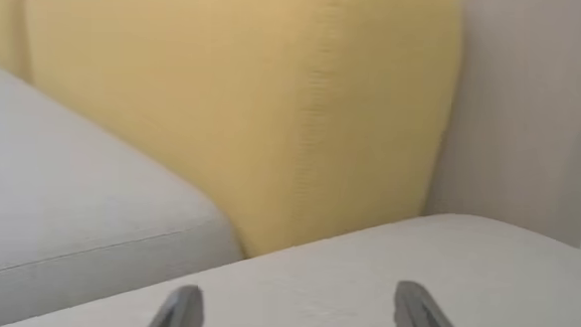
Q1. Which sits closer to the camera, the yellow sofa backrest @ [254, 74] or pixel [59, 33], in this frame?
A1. the yellow sofa backrest @ [254, 74]

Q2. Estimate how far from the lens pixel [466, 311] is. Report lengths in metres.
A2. about 0.384 m

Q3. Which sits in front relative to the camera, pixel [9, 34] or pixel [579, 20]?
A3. pixel [579, 20]

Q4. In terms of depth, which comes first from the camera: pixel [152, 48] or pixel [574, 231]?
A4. pixel [574, 231]

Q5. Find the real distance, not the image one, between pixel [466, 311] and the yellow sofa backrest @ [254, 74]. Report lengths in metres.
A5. about 0.393 m

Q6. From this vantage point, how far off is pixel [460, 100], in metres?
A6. about 0.774 m

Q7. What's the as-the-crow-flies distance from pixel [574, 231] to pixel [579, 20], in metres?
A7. about 0.283 m

